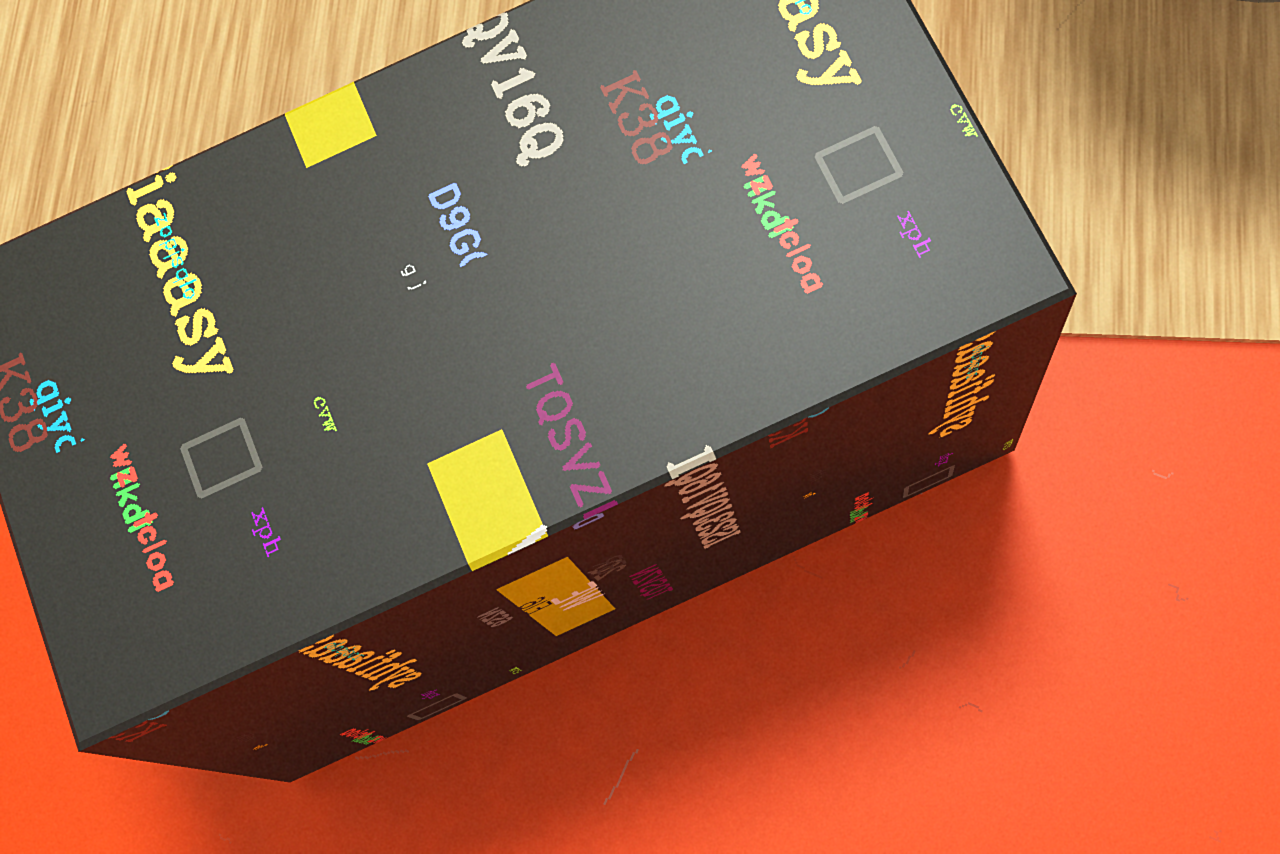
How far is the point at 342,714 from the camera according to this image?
0.745 feet

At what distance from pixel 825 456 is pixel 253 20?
154 mm

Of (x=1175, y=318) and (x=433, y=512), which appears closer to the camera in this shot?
(x=433, y=512)

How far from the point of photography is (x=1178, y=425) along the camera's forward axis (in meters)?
0.256

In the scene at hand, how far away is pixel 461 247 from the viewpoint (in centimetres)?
19.6

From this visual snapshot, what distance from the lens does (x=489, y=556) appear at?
18.6 centimetres

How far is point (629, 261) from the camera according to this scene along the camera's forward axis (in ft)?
0.633

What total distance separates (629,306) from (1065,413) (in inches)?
3.89

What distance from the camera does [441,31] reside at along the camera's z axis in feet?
0.954

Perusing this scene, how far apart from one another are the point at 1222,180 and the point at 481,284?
0.138m

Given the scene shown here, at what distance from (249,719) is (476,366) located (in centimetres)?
5.7

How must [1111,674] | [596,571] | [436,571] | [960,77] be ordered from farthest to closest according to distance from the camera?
[960,77] > [1111,674] > [596,571] > [436,571]

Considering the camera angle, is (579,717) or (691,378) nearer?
(691,378)

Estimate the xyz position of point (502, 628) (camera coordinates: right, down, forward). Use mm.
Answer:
(-19, 28, 220)

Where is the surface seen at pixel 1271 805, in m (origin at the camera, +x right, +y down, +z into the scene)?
(0.095, 0.057, 0.239)

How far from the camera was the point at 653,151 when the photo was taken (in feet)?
0.644

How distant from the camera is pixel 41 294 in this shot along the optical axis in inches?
7.96
